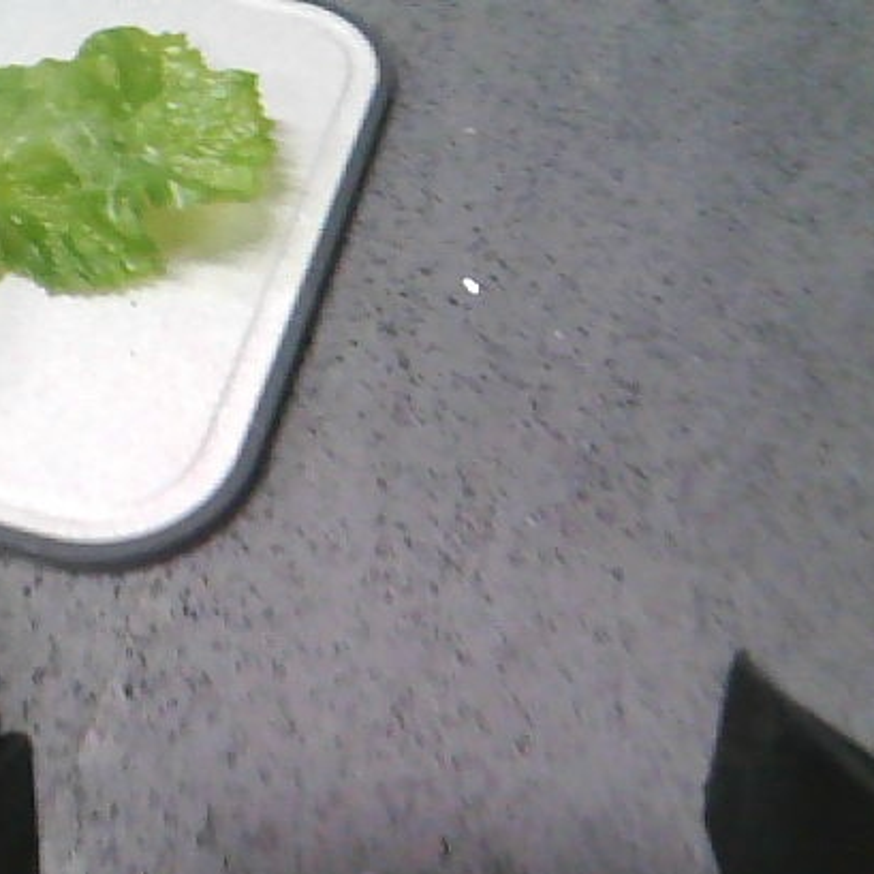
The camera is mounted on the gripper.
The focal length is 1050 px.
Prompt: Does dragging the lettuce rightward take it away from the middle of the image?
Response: No

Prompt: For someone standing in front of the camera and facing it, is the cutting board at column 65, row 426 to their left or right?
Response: Right

